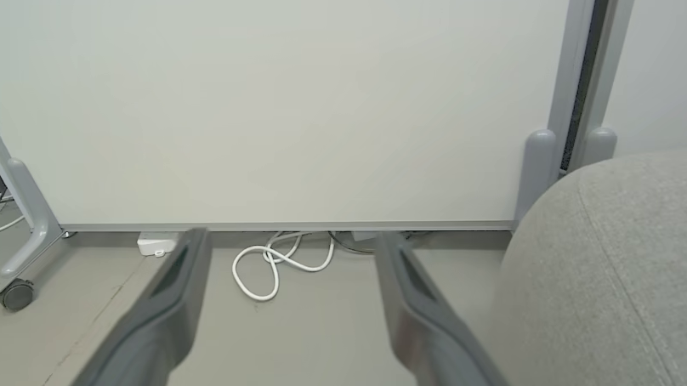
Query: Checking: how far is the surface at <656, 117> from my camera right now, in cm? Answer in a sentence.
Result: The distance from the camera to the surface at <656, 117> is 62.2 cm.
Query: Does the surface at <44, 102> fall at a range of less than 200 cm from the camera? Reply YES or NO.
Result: YES
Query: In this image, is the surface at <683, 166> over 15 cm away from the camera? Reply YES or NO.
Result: YES
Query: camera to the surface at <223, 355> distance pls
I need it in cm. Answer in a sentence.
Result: In camera coordinates, the surface at <223, 355> has a depth of 62.6 cm.
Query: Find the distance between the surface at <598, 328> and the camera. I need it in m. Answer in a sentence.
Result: Seen from the camera, the surface at <598, 328> lies at a depth of 0.247 m.
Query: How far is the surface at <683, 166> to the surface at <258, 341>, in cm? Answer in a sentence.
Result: Taking depth into account, the surface at <683, 166> and the surface at <258, 341> are 56.7 cm apart.
